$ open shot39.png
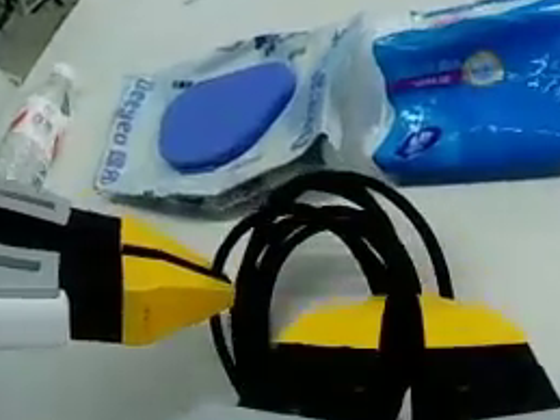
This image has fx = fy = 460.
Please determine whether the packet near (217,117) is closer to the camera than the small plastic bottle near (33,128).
Yes
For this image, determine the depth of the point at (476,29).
171 millimetres
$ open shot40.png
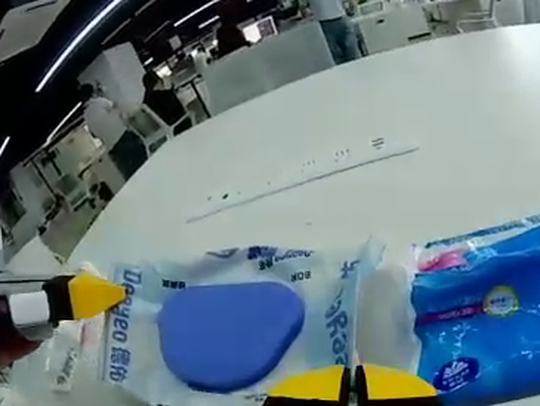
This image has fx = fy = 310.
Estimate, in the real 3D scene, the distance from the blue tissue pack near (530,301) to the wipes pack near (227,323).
174 millimetres
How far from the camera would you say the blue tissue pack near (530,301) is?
104 millimetres
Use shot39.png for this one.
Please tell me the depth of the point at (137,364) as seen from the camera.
239 millimetres
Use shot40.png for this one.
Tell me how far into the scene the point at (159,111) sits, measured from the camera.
2762 millimetres
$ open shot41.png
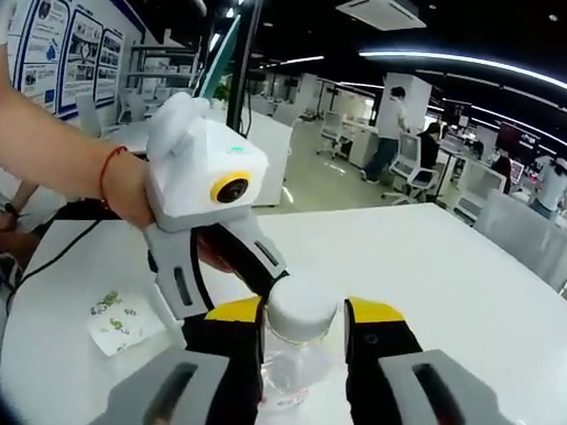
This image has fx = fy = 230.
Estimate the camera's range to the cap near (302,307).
96 millimetres
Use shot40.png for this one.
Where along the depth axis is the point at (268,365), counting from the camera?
155 millimetres
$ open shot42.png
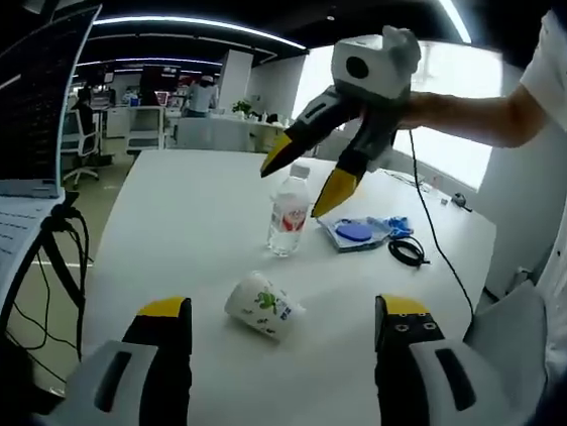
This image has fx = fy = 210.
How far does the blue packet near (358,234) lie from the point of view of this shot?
523 millimetres
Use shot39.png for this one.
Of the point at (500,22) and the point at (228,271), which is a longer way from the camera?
The point at (228,271)
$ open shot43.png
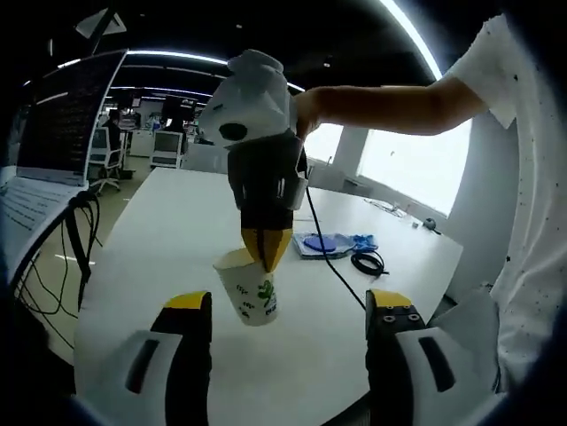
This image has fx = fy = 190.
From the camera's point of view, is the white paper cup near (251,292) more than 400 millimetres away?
No
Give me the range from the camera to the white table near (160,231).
383 millimetres
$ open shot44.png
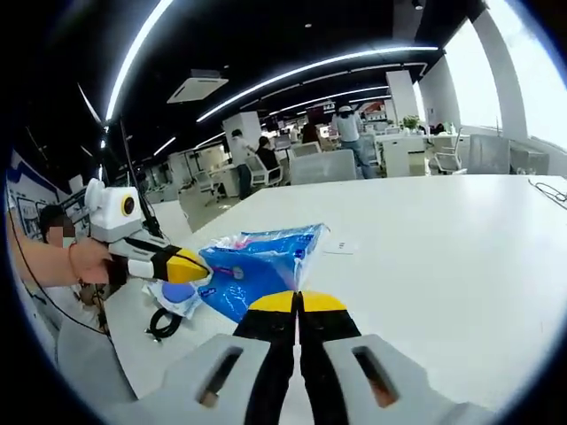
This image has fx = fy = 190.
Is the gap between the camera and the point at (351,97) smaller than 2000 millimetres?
No
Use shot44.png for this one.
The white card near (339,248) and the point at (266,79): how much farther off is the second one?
3144 millimetres
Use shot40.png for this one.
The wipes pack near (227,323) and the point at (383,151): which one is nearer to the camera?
The wipes pack near (227,323)
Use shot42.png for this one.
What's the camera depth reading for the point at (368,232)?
545 millimetres
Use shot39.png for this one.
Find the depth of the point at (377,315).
106 millimetres
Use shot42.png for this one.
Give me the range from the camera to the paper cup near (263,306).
226 millimetres
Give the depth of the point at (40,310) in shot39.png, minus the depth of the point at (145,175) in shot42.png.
-468 millimetres
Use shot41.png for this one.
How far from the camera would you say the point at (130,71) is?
3225 millimetres
